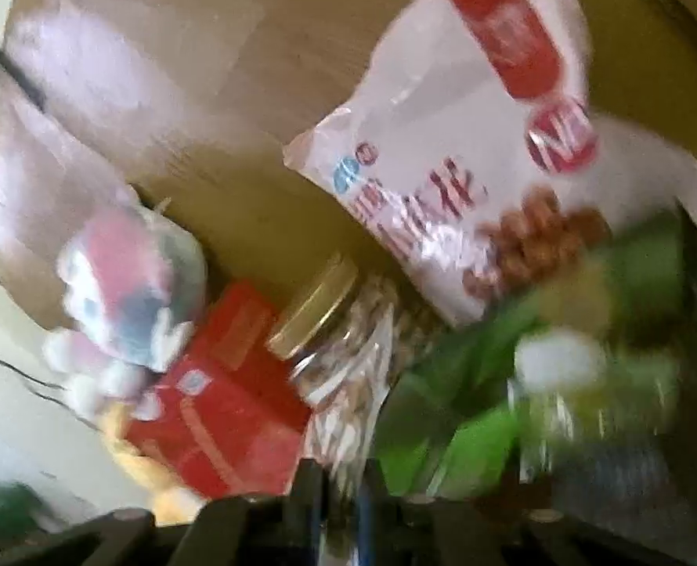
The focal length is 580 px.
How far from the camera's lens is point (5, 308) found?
30.62 inches

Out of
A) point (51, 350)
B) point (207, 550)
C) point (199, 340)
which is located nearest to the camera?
point (207, 550)

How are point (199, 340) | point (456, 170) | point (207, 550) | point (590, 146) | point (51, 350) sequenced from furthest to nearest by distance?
point (51, 350) → point (199, 340) → point (456, 170) → point (590, 146) → point (207, 550)

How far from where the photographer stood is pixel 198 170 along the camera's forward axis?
49.3 cm

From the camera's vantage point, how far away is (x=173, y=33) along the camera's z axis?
0.413 metres

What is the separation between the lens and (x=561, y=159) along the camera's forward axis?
295 mm

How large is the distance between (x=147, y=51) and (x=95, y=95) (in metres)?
0.080

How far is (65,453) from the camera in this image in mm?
810

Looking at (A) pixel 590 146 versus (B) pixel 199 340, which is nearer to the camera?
(A) pixel 590 146

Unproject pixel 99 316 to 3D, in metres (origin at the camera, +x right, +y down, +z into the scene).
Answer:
(-0.216, 0.026, 0.476)

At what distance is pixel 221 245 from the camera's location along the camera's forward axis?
1.757 feet

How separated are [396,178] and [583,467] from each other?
236mm

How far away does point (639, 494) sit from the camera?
0.160 metres

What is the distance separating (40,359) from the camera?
0.835 metres

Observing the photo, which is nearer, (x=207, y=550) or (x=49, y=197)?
(x=207, y=550)

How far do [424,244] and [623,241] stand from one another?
5.97 inches

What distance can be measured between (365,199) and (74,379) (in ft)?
1.170

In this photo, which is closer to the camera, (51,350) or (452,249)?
(452,249)

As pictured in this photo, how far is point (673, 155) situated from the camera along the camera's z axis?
11.17 inches

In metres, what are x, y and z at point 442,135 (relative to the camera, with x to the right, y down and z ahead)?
(0.055, -0.089, 0.339)

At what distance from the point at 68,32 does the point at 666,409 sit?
514 mm

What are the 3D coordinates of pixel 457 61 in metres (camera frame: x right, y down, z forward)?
(0.064, -0.132, 0.325)
